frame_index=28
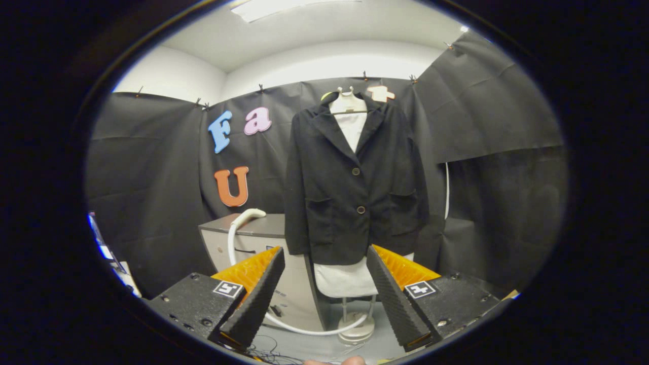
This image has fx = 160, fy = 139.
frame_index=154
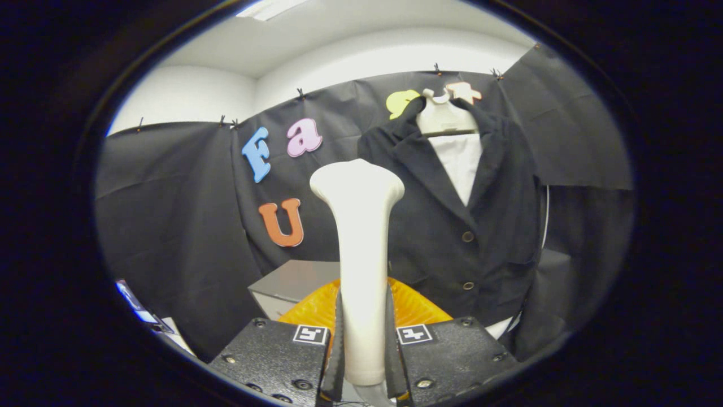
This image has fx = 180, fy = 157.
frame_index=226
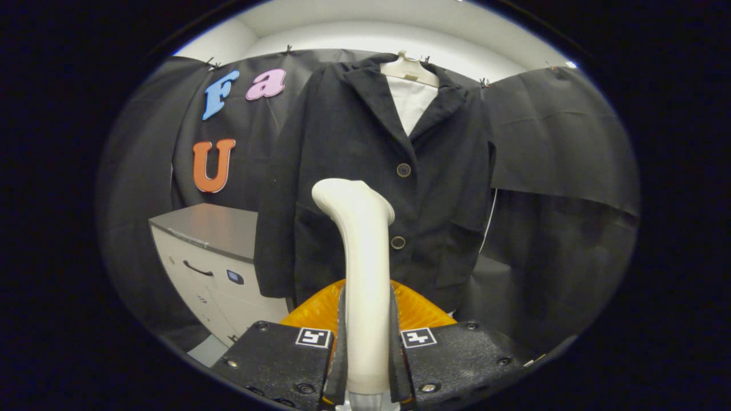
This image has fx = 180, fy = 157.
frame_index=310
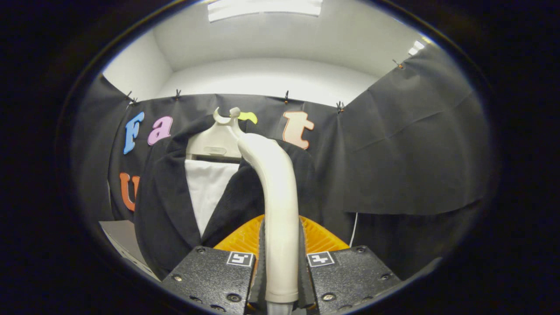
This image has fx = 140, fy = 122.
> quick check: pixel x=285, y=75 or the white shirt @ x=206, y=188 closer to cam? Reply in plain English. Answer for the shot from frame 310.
Out of pixel x=285, y=75 and the white shirt @ x=206, y=188, closest to the camera is the white shirt @ x=206, y=188.
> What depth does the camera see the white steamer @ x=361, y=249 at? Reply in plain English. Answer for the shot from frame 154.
Along the camera's viewing axis, the white steamer @ x=361, y=249 is 12.1 cm out.
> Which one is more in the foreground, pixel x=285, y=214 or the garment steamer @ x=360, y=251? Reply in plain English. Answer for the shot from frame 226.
In the depth comparison of pixel x=285, y=214 and the garment steamer @ x=360, y=251, the closer one is the garment steamer @ x=360, y=251.
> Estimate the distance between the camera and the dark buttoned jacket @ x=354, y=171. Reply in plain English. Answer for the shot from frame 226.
As far as I can tell, the dark buttoned jacket @ x=354, y=171 is 27.0 cm from the camera.
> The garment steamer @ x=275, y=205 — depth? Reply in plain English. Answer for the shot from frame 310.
The image puts the garment steamer @ x=275, y=205 at a depth of 10.6 cm.
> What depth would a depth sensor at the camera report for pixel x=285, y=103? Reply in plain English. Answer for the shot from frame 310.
Relative to the camera, pixel x=285, y=103 sits at a depth of 86.6 cm.
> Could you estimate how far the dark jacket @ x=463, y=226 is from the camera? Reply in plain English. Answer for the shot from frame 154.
The camera's distance to the dark jacket @ x=463, y=226 comes out to 30.9 cm.
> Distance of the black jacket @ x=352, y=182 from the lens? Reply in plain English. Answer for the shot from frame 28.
The estimated depth of the black jacket @ x=352, y=182 from the camera is 48.0 cm.
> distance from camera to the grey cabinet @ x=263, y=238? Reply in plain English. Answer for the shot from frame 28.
The range from the camera to the grey cabinet @ x=263, y=238 is 51.2 cm.
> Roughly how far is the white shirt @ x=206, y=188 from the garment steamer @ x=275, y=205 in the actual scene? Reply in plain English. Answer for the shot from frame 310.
The distance separating the white shirt @ x=206, y=188 and the garment steamer @ x=275, y=205 is roughly 16.4 cm.
